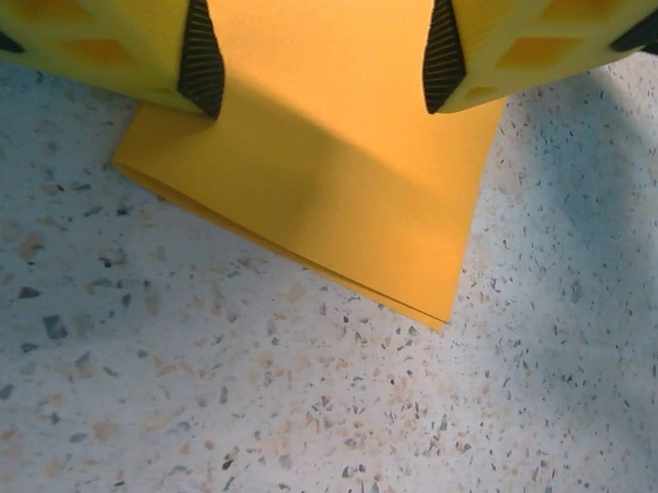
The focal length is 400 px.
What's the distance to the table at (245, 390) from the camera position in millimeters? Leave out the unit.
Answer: 90
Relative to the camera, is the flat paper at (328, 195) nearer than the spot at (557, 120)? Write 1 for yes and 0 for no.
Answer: 1
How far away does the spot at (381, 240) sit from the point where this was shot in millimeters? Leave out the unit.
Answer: 112
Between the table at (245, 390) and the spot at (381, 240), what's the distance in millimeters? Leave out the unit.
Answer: 52
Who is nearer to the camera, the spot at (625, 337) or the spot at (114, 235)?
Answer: spot at (114, 235)
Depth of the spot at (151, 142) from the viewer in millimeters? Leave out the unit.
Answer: 86
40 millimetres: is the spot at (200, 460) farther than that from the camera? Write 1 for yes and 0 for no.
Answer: 1
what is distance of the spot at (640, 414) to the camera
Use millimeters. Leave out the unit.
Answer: 166
